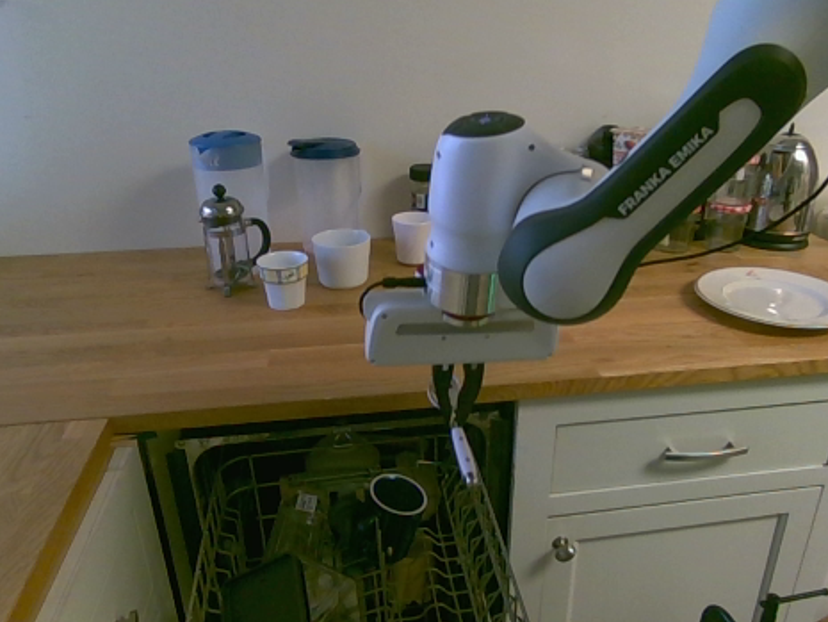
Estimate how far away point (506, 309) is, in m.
0.692
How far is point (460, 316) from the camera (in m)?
0.701
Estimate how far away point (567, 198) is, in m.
0.573
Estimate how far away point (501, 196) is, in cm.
61.7
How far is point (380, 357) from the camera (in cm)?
72.9
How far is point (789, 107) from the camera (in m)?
0.480
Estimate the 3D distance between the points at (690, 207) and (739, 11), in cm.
13.6
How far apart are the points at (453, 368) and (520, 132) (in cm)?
26.5
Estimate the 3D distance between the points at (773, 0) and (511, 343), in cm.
38.2
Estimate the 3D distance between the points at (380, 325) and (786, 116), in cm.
39.3
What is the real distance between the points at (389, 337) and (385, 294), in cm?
4.4
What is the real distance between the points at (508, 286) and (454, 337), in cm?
16.5
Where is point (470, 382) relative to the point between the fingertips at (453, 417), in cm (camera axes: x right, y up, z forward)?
1.8, 4.4, -4.2
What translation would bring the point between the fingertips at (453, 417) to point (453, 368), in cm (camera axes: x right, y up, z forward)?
-0.2, 6.1, -5.7
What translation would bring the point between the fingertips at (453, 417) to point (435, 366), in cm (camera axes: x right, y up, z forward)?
-2.1, 6.3, -6.0
